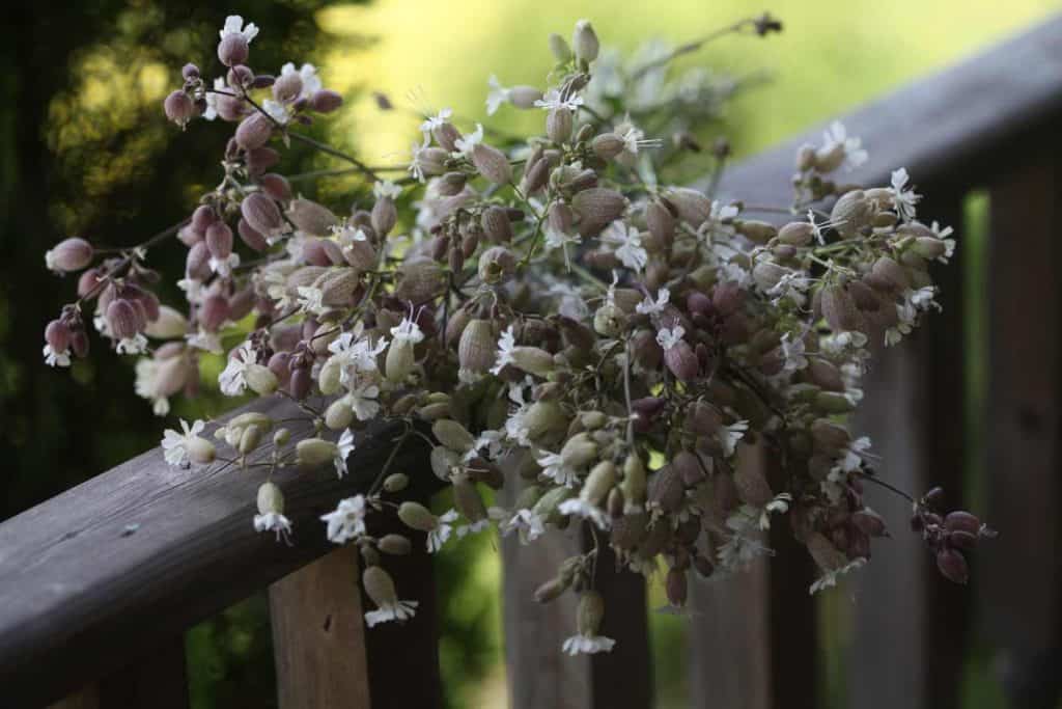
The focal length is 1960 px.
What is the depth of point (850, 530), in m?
0.65
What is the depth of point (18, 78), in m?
0.81
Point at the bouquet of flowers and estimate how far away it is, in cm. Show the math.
Location: (534, 321)
Edges: (50, 257), (866, 365)
Size in pixels = sqrt((866 - 50)**2 + (365 - 257)**2) = 823 px
True size ~ 27.0 cm
Distance from the camera = focal length * true size / size in pixels = 1960 * 27.0 / 823 = 64.3 cm
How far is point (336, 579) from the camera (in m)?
0.66
